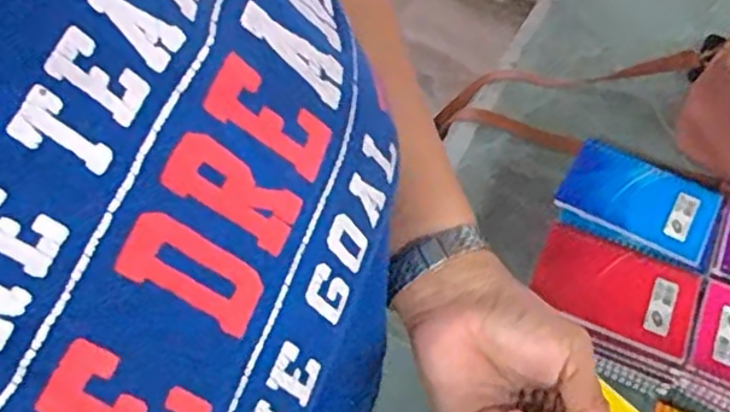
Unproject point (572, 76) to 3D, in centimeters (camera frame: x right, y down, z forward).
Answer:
(23.2, -14.4, 79.2)

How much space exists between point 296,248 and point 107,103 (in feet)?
0.268

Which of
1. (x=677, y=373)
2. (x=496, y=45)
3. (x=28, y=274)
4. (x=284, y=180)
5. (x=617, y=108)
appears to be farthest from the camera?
(x=496, y=45)

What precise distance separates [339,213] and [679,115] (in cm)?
59.2

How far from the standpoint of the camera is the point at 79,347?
0.212 m

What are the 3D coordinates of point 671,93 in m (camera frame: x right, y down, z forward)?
(0.340, -0.125, 0.782)

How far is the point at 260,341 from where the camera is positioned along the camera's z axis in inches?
9.88

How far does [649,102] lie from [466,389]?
1.699 feet

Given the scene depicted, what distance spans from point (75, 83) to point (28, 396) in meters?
0.087

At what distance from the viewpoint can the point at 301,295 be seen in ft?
0.867

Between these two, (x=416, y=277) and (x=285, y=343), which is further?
(x=416, y=277)

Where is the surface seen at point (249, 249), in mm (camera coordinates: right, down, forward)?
(-39, 15, 249)

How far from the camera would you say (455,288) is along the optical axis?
370 mm

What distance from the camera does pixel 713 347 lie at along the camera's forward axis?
1.863 ft

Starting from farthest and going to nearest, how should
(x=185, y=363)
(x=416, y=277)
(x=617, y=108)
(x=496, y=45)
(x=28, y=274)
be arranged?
1. (x=496, y=45)
2. (x=617, y=108)
3. (x=416, y=277)
4. (x=185, y=363)
5. (x=28, y=274)

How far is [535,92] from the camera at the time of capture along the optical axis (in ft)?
2.551

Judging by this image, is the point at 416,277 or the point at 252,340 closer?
the point at 252,340

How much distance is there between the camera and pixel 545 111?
763 mm

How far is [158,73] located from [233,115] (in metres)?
0.029

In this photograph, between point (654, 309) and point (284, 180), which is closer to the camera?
point (284, 180)

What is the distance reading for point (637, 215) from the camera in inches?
25.28

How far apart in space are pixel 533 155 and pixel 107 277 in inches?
23.04

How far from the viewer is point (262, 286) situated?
0.824ft
